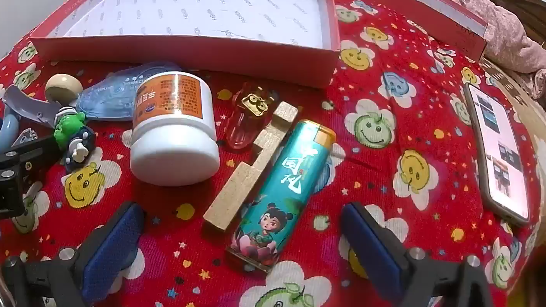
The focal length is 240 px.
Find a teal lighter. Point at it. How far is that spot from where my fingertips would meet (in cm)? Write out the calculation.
Where the fingertips would meet: pixel (244, 200), depth ≈ 12.9 cm
Teal lighter: pixel (283, 185), depth ≈ 10.7 cm
Forward = object depth - fingertip depth = 10.7 - 12.9 = -2.2 cm
Right of the fingertips ≈ 1.8 cm
Down from the fingertips ≈ -1.3 cm
Total distance = √(forward² + right² + down²) = √((-2.2)² + 1.8² + (-1.3)²) = 3.1 cm
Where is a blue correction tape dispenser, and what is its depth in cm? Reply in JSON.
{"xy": [127, 96], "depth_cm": 13.5}
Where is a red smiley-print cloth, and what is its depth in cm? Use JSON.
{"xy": [378, 92], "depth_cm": 15.4}
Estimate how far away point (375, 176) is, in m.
0.117
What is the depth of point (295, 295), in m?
0.086
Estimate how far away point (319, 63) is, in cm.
13.6
